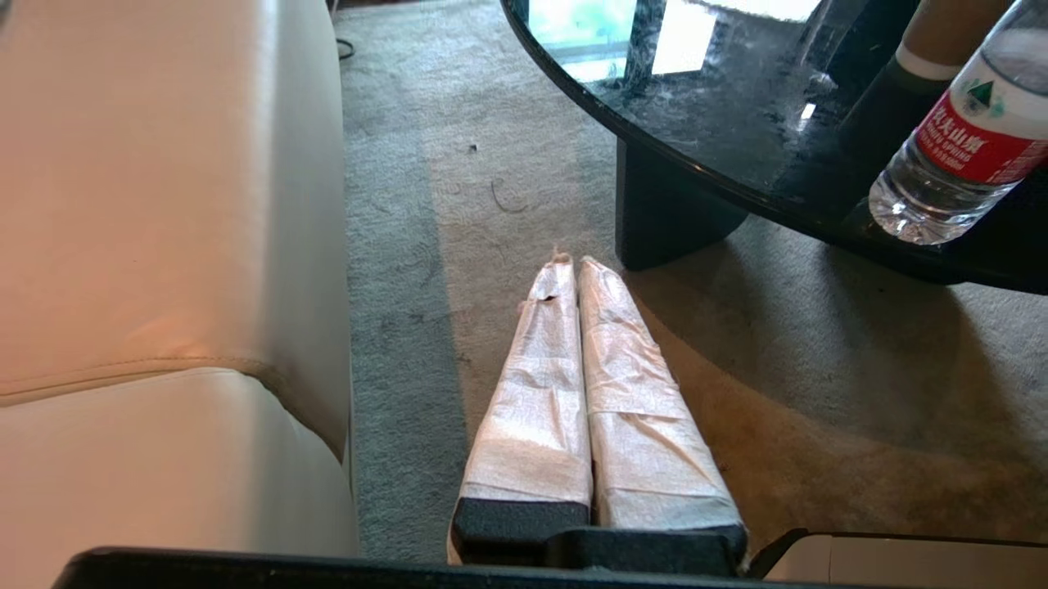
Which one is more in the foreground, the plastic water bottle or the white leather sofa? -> the plastic water bottle
